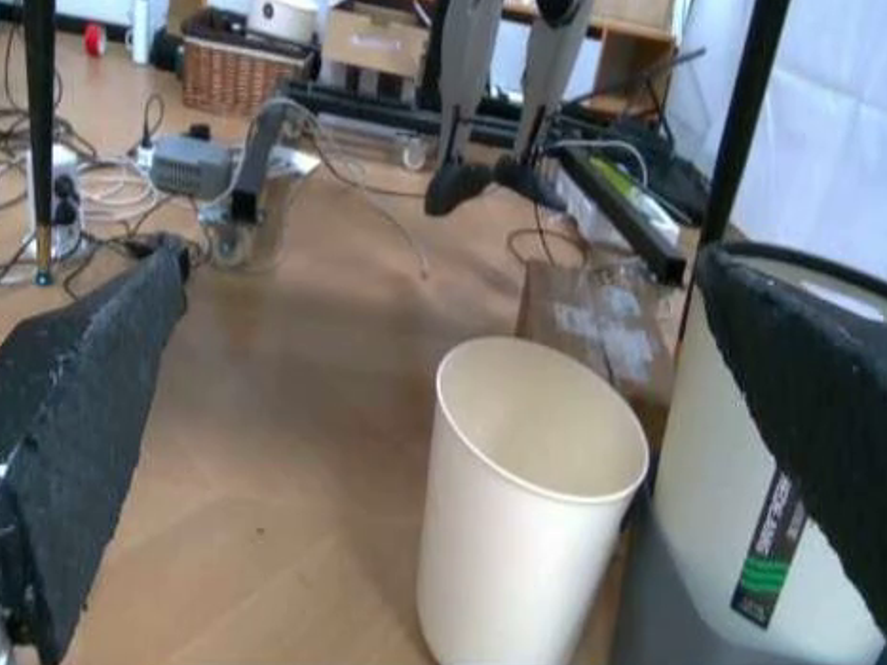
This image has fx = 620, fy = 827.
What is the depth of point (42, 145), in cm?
105.5
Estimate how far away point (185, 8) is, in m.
2.357
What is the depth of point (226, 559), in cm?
77.6
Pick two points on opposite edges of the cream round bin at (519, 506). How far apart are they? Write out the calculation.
Physical size ≈ 19.8 cm
Edge pixels: (427, 498), (622, 517)
Size in pixels = √((622 - 427)² + (517 - 498)²) = 196 px
